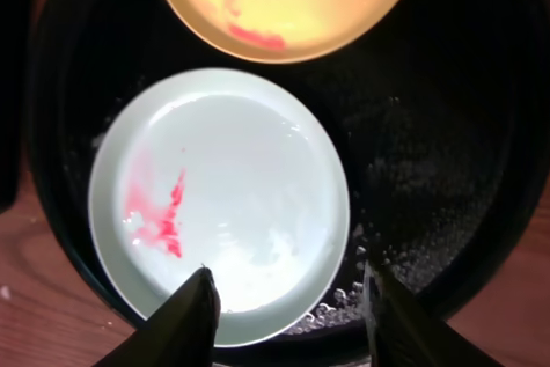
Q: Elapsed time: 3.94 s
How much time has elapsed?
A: The elapsed time is 3.94 s.
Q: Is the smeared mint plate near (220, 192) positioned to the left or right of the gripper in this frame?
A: left
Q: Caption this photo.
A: A pale plate with a pink smear sits in a wet black container in front of a gripper.
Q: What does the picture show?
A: Two dark gripper fingers reach toward a pale plate with pinkish-red smears, lying in a round black container with a yellowish dish partly in view above it.
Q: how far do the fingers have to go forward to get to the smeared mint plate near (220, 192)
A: 15.7 cm
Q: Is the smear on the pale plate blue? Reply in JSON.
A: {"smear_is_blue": false, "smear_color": "pinkish red"}
